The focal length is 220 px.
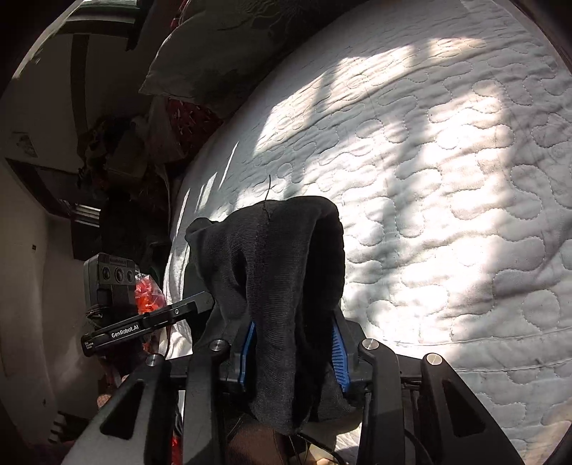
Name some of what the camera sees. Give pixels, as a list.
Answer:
- dark patterned pillow [222,47]

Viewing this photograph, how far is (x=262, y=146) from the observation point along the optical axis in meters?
0.243

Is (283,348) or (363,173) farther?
(363,173)

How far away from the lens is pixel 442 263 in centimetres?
8.8

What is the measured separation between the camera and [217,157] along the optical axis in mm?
415

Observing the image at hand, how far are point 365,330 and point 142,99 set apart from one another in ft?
3.740

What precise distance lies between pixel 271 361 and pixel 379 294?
0.070 meters

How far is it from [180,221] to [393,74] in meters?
0.647

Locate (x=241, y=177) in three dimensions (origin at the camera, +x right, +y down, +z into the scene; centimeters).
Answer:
(-6.3, -8.5, 26.7)

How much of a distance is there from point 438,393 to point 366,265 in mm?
86

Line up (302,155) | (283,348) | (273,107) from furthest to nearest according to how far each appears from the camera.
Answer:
(273,107) → (302,155) → (283,348)

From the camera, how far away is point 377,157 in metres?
0.125

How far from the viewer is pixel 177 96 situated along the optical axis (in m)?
0.388

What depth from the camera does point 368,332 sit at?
0.113 m

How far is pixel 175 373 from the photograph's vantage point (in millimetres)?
62

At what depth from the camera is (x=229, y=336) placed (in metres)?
0.084

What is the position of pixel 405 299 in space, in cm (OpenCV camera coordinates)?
(6.0, 2.9, 10.1)
